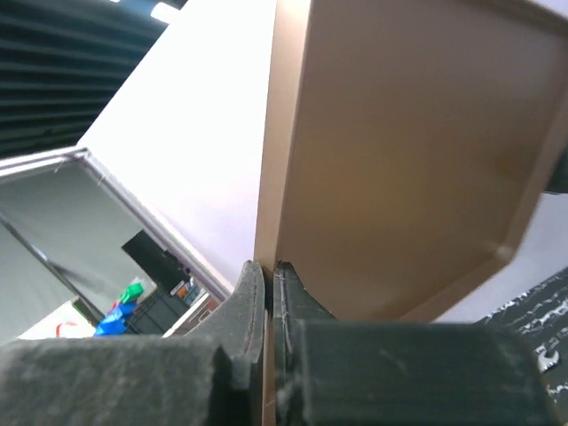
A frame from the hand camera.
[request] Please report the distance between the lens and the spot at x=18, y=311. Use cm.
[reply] 278.2 centimeters
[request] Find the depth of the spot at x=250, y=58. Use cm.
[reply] 81.1 centimeters
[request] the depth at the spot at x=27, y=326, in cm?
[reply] 276.3 centimeters
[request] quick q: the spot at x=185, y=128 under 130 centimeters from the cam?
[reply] yes
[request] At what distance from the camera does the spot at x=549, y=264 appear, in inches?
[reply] 32.2 inches
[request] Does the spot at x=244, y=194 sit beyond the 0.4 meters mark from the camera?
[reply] yes
